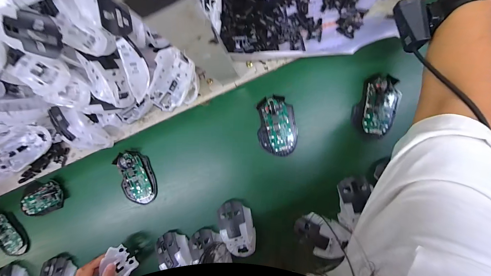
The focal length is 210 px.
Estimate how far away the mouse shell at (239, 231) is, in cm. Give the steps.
Edges: (230, 199), (244, 257)
Actual size ≈ 11.6 cm
Size in the image = √((244 − 230)² + (257 − 199)²) = 60 px
Distance = focal length × actual size ÷ size in the image = 210 × 11.6 ÷ 60 = 40.6 cm
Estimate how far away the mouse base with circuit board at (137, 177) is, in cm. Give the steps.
Edges: (125, 150), (147, 204)
Actual size ≈ 12.1 cm
Size in the image = √((147 − 125)² + (204 − 150)²) = 58 px
Distance = focal length × actual size ÷ size in the image = 210 × 12.1 ÷ 58 = 43.8 cm
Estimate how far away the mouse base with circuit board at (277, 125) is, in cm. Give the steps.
Edges: (275, 94), (278, 156)
Actual size ≈ 11.7 cm
Size in the image = √((278 − 275)² + (156 − 94)²) = 62 px
Distance = focal length × actual size ÷ size in the image = 210 × 11.7 ÷ 62 = 39.6 cm
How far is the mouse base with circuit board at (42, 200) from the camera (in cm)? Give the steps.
Edges: (20, 200), (64, 200)
Actual size ≈ 9.6 cm
Size in the image = 64 − 20 = 44 px
Distance = focal length × actual size ÷ size in the image = 210 × 9.6 ÷ 44 = 45.8 cm
